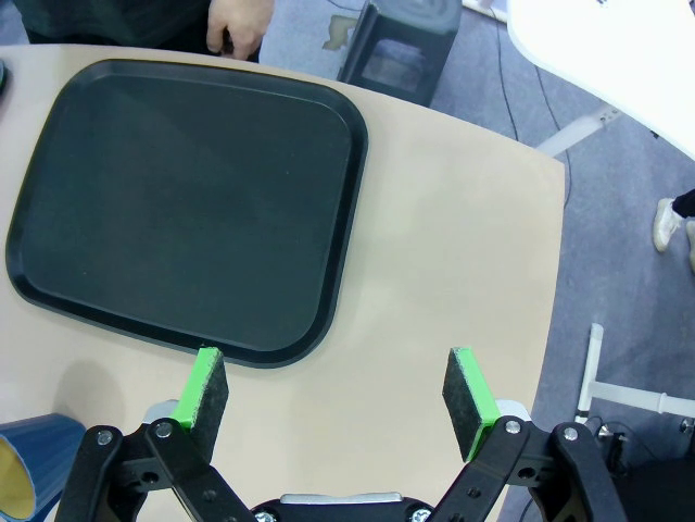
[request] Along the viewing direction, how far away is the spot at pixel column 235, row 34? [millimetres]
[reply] 388 millimetres.
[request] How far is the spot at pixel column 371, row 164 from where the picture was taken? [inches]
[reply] 14.5 inches.
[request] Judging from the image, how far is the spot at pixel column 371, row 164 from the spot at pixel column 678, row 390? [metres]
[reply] 2.001 metres.
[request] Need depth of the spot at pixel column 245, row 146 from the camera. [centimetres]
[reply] 34.8 centimetres.
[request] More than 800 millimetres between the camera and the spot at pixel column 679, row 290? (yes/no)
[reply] Yes.
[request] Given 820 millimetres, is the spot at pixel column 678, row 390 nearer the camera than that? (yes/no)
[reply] No.
